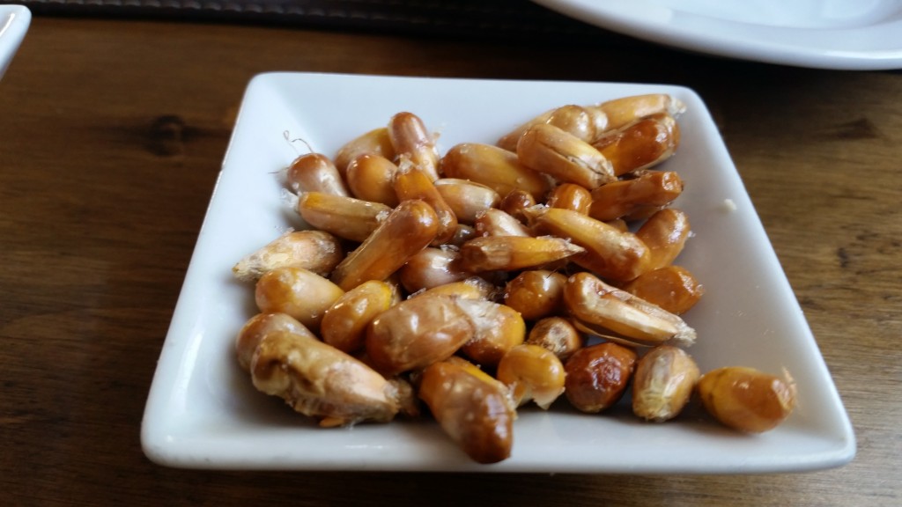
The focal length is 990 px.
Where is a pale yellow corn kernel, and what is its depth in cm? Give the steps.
Location: (513, 253)
Edge pixels: (460, 256), (581, 248)
Apparent span = sqrt((581 - 460)^2 + (256 - 248)^2) = 121 px
Actual span: about 1.8 cm
Depth = focal length * actual span / apparent span = 990 * 1.8 / 121 = 14.7 cm
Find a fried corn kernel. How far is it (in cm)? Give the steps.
Location: (321, 380)
Edge pixels: (255, 353), (397, 412)
Apparent span = sqrt((397 - 255)^2 + (412 - 353)^2) = 154 px
Actual span: about 2.0 cm
Depth = focal length * actual span / apparent span = 990 * 2.0 / 154 = 12.9 cm
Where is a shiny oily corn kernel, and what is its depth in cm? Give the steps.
Location: (747, 398)
Edge pixels: (698, 390), (794, 406)
Apparent span = sqrt((794 - 698)^2 + (406 - 390)^2) = 97 px
Actual span: about 1.3 cm
Depth = focal length * actual span / apparent span = 990 * 1.3 / 97 = 13.3 cm
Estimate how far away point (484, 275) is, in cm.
15.4
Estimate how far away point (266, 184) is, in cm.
16.5
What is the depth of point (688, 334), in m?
0.146
